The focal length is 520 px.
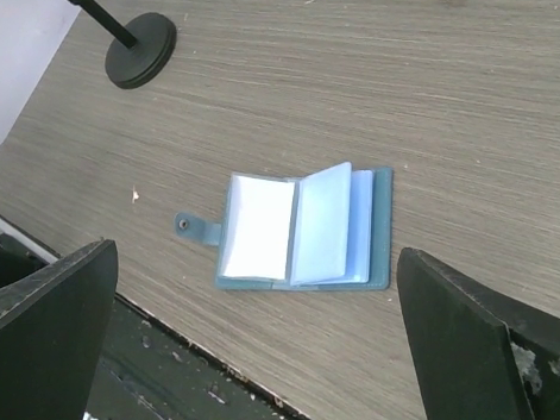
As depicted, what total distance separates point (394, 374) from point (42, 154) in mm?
549

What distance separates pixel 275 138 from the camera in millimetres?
506

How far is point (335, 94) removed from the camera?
491 millimetres

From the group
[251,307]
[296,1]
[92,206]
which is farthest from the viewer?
[92,206]

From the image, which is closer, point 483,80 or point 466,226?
point 466,226

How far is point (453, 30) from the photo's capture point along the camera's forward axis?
456 millimetres

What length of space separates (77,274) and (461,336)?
0.283ft

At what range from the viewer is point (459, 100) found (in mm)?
430

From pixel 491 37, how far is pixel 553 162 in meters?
0.128

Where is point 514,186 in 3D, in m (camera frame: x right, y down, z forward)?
(0.173, -0.018, 0.385)

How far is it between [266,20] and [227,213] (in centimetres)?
24.3

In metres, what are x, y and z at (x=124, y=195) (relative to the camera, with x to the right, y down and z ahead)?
(-0.178, -0.016, 0.580)

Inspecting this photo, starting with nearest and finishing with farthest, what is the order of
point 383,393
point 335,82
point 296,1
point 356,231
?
point 383,393 < point 356,231 < point 335,82 < point 296,1

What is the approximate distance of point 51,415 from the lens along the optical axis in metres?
0.106

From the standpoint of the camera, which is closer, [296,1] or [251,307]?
[251,307]

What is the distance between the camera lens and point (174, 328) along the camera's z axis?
483 millimetres

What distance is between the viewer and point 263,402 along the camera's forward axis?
0.416 meters

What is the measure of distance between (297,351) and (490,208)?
0.185m

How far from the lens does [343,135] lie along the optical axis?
47.0cm

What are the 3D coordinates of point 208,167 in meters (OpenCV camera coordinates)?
(-0.075, -0.045, 0.535)

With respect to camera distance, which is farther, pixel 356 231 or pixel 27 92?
pixel 27 92

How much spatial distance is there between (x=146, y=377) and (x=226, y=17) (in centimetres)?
41.3

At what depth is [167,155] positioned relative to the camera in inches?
22.48
